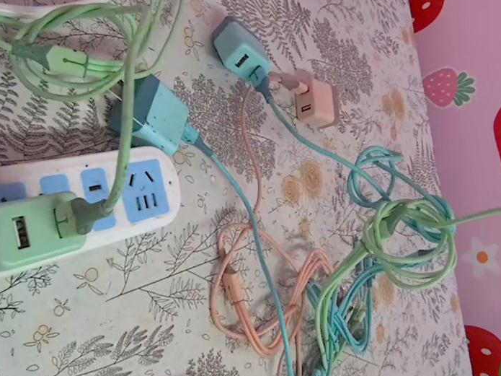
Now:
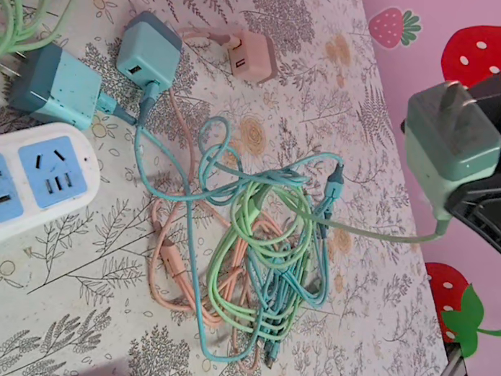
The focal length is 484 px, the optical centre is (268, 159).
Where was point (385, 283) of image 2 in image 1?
[424, 341]
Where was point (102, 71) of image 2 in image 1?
[187, 103]
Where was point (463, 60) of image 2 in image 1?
out of view
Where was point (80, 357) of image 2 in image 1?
[144, 369]
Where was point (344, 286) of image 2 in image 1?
[385, 337]
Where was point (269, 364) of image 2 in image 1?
out of view
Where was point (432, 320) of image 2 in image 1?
out of view
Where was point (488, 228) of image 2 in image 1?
moved
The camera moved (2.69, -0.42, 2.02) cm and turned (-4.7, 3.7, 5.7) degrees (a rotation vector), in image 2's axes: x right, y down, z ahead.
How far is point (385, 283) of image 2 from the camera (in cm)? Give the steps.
In image 1: (424, 341)
Lens distortion: small, but non-square pixels can throw off triangulation
Estimated depth ≈ 63.0 cm
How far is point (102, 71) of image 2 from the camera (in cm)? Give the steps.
In image 1: (187, 103)
Lens distortion: small, but non-square pixels can throw off triangulation
Estimated depth ≈ 35.6 cm
